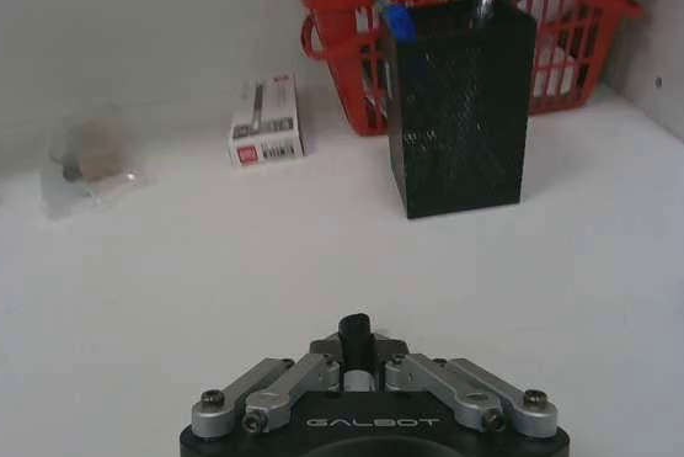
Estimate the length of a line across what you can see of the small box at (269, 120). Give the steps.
Physical size ≈ 5.6 cm
Endpoints: (231, 126), (296, 116)
Size in pixels = √((296 - 231)² + (126 - 116)²) = 66 px
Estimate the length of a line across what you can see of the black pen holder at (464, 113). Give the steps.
Physical size ≈ 12.8 cm
Endpoints: (457, 0), (470, 209)
Size in pixels = √((470 - 457)² + (209 - 0)²) = 209 px
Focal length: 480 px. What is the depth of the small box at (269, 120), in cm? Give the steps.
Depth = focal length × physical size / size in pixels = 480 × 5.6 / 66 = 40.7 cm
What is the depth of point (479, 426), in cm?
12.2
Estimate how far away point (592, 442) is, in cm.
18.1
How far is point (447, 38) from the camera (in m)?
0.237
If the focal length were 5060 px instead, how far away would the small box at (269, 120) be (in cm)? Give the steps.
Depth = focal length × physical size / size in pixels = 5060 × 5.6 / 66 = 429.3 cm
